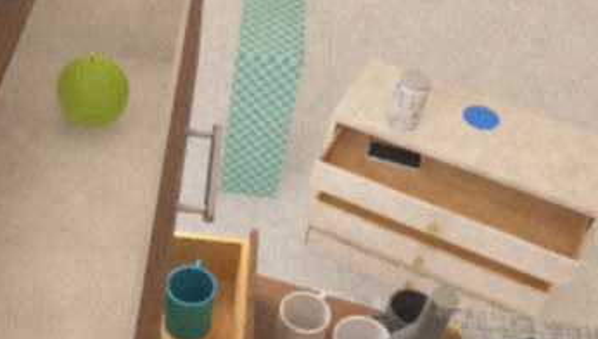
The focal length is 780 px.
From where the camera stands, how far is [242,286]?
107.8 cm

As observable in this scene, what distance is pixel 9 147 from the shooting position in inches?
30.58

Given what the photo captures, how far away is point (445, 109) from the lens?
2.20m

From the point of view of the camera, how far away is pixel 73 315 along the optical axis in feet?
2.10

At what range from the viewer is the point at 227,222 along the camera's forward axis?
2.48 meters

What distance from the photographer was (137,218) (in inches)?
28.94
